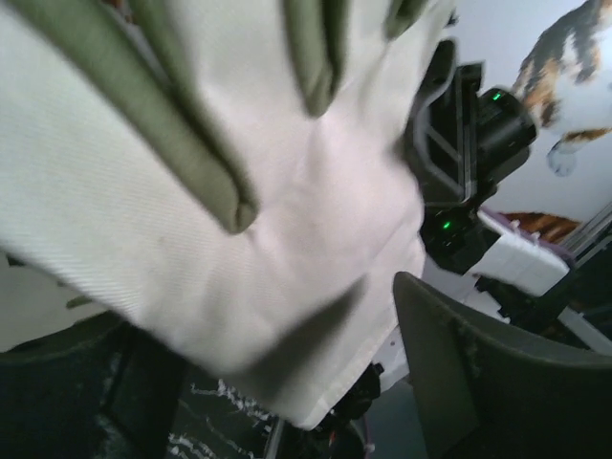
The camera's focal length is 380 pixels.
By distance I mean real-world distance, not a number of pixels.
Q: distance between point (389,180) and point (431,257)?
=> 21.5 cm
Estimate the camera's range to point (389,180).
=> 15.9 cm
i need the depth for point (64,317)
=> 44.7 cm
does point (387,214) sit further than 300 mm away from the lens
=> no
